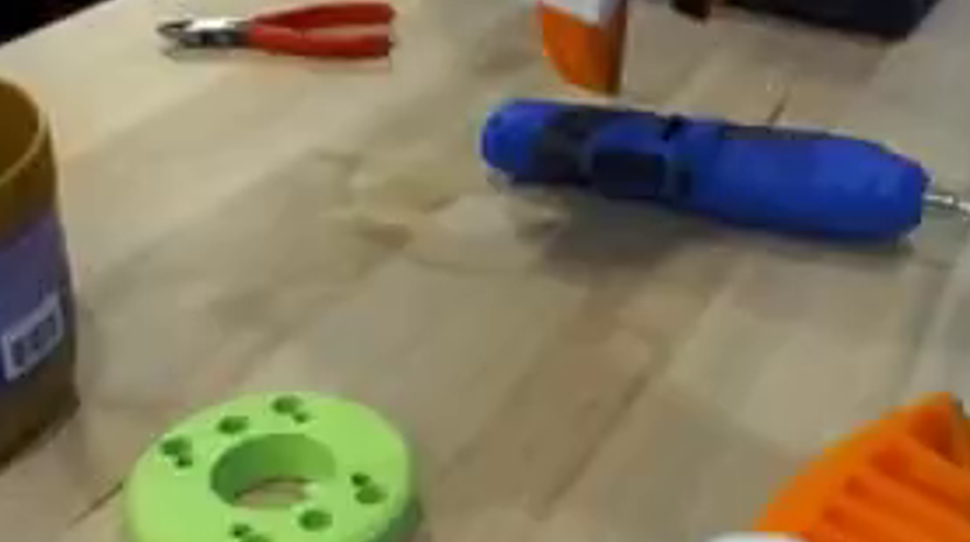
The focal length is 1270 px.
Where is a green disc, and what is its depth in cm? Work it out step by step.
Location: (299, 449)
Edge pixels: (127, 501), (411, 501)
Span in the image = 411 - 127 = 284 px
Real span: about 8.6 cm
Depth = focal length * real span / span in the image = 1270 * 8.6 / 284 = 38.5 cm
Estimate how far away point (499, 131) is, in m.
0.59
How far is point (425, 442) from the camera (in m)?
0.45
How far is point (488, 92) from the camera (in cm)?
69.5
